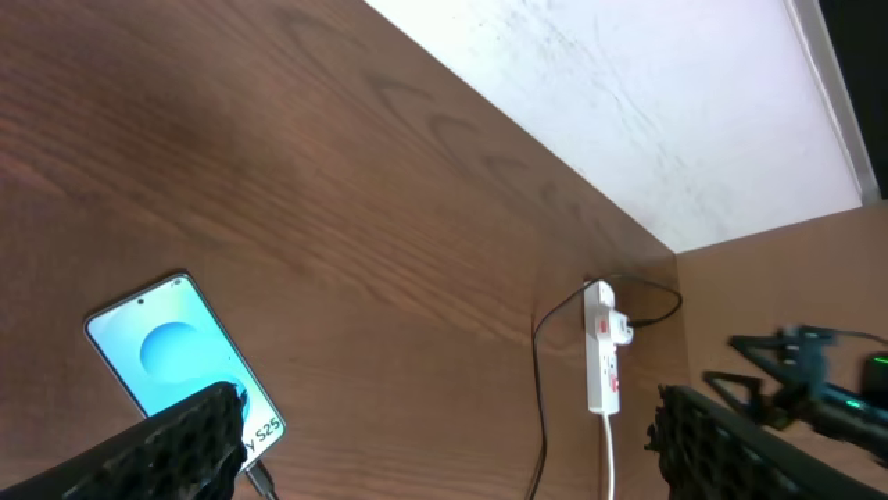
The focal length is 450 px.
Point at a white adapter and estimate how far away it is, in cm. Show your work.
Pixel: (608, 332)
Edges: (607, 283), (612, 412)
Size in pixels = √((612 - 607)² + (412 - 283)²) = 129 px
Real size ≈ 19.8 cm
Distance = focal length × real size / size in pixels = 450 × 19.8 / 129 = 69.1 cm
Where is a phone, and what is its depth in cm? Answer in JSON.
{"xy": [158, 335], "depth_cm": 30.5}
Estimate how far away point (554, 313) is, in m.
0.665
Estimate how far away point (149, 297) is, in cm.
30.6
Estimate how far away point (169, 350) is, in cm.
30.7
